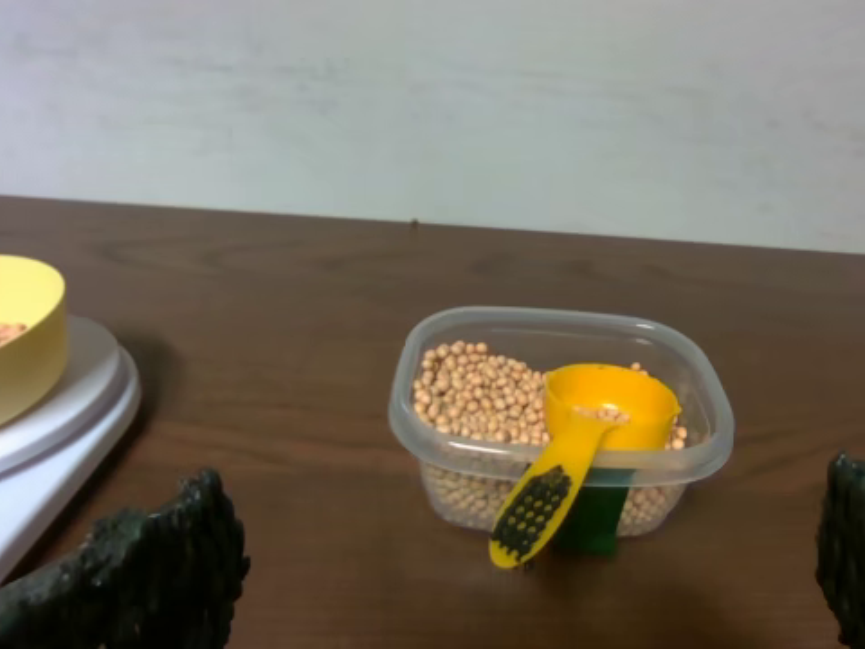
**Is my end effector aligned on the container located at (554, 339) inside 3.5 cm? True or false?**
false

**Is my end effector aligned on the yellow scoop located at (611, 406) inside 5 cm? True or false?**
false

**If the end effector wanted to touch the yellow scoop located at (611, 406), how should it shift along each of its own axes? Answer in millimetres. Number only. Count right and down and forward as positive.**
[49, 97, 190]

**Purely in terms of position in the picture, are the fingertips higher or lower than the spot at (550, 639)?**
higher

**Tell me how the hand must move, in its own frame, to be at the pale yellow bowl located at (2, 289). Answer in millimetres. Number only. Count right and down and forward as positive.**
[-274, 41, 214]

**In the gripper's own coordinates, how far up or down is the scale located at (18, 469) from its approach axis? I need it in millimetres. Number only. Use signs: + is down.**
101

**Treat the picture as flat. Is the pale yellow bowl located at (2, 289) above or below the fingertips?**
above

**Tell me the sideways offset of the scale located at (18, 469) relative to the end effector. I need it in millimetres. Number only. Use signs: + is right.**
-229

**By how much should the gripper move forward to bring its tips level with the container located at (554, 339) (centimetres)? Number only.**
22.4

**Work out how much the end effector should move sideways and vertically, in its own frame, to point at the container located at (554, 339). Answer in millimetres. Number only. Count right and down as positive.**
[20, 75]

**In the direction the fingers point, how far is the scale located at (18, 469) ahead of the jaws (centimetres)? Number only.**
14.0

